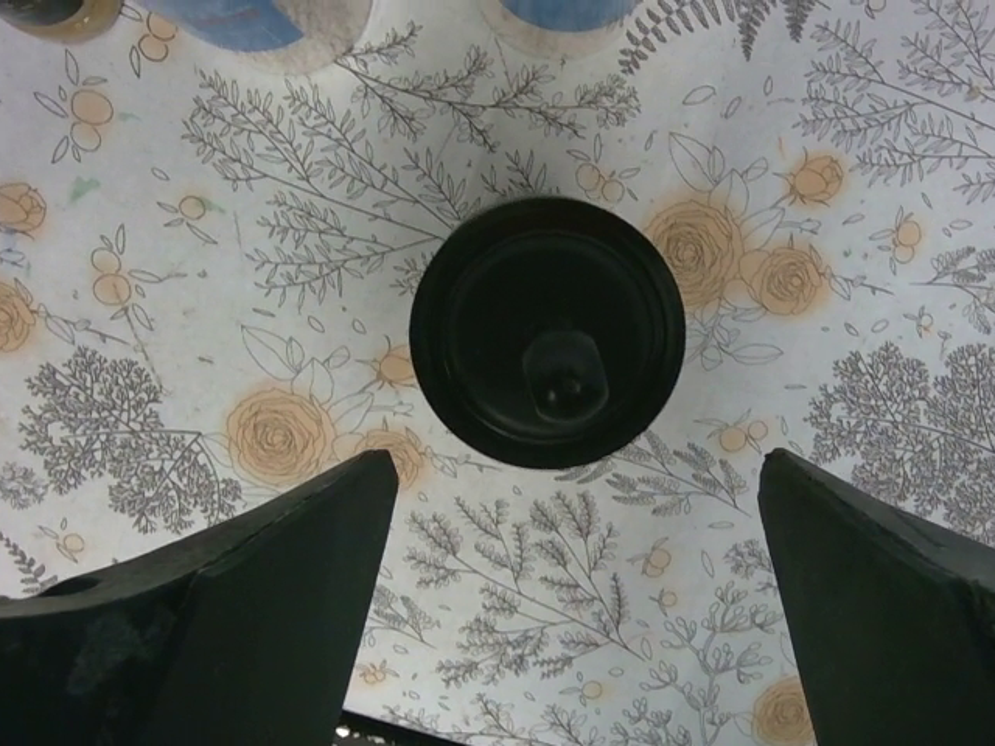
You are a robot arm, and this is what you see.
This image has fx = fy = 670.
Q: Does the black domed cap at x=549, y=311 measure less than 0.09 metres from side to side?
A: Yep.
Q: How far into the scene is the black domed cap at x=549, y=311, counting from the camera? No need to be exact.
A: Roughly 0.15 metres.
